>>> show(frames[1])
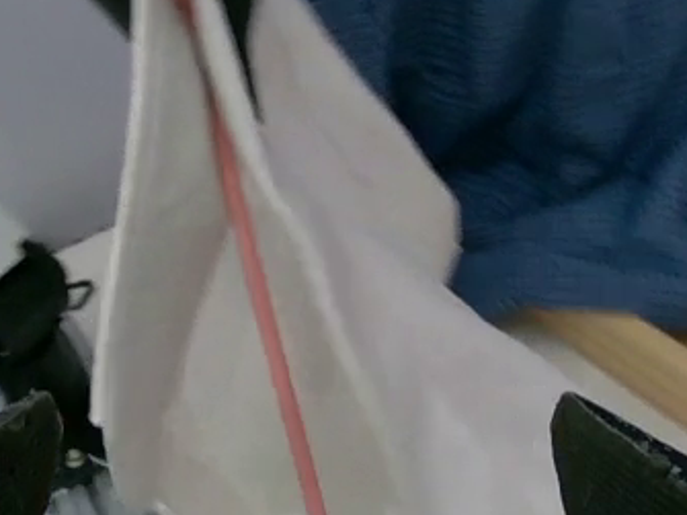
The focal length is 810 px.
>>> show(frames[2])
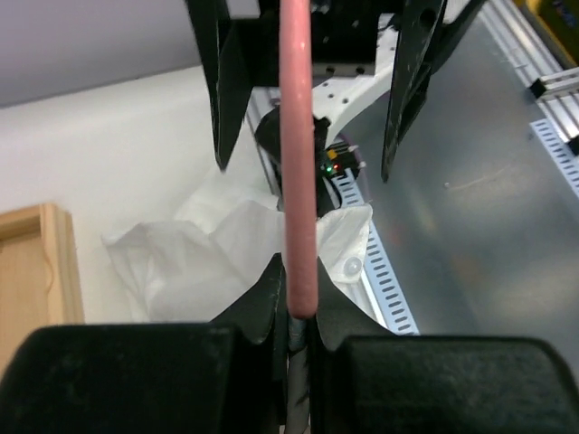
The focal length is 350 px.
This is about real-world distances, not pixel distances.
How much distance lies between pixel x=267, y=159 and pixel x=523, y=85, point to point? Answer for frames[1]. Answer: About 0.446 m.
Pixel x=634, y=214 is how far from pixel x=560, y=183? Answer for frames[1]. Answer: About 0.080 m.
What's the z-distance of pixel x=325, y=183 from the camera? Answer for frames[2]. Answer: About 0.554 m.
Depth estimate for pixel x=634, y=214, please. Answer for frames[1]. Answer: About 0.582 m.
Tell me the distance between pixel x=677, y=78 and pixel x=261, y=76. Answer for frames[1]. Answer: About 0.499 m.
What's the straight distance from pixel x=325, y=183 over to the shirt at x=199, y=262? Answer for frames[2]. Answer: About 0.223 m.
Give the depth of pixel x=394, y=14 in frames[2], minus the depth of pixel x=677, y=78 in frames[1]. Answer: -0.419 m.
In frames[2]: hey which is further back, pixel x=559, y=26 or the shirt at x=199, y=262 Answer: Pixel x=559, y=26.
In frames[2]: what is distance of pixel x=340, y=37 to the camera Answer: About 0.223 m.
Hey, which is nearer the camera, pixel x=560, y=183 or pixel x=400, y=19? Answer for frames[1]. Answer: Pixel x=400, y=19.
